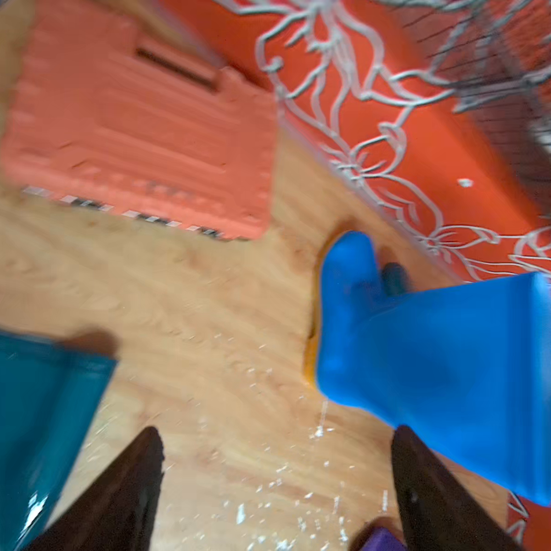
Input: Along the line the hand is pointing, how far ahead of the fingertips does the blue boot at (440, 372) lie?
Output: About 16.4 cm.
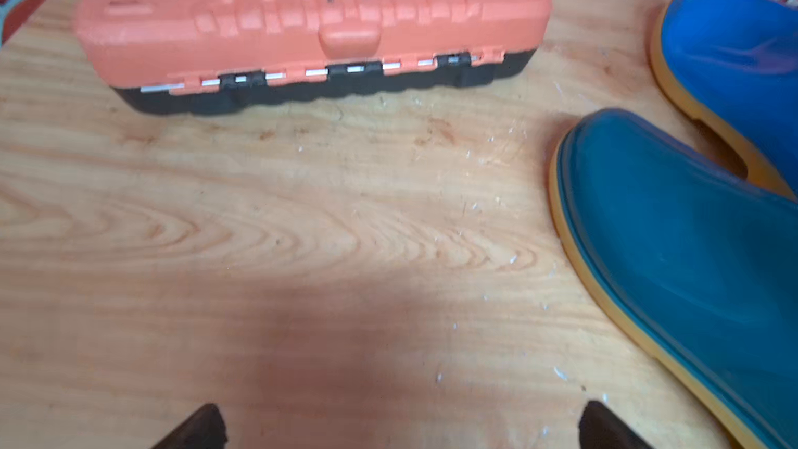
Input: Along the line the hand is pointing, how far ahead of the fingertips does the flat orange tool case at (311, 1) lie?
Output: About 15.5 cm.
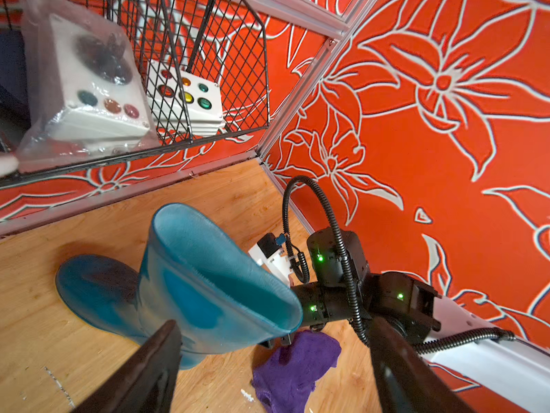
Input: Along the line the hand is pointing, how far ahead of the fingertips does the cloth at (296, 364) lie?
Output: About 18.6 cm.
